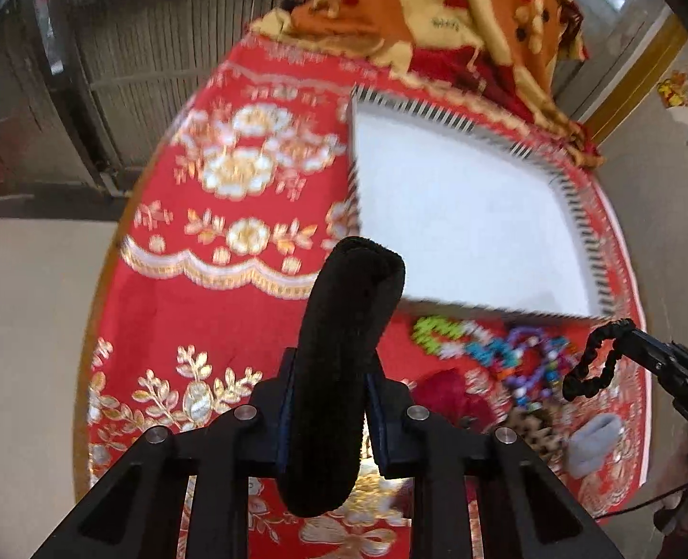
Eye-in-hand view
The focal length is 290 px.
[request] Of the spot at pixel (446, 332) and the spot at pixel (335, 337), which lies nearer to the camera? Reply in plain English.
[reply] Going with the spot at pixel (335, 337).
[request] The spot at pixel (341, 219): how much farther than the spot at pixel (340, 302) in cm? Roughly is fine. Reply in plain English.
[reply] The spot at pixel (341, 219) sits 13 centimetres further back.
[request] How far away does the spot at pixel (261, 461) sit from the point where this was shot in cm? Roughly is fine. Reply in plain English.
[reply] I'd say 6 centimetres.
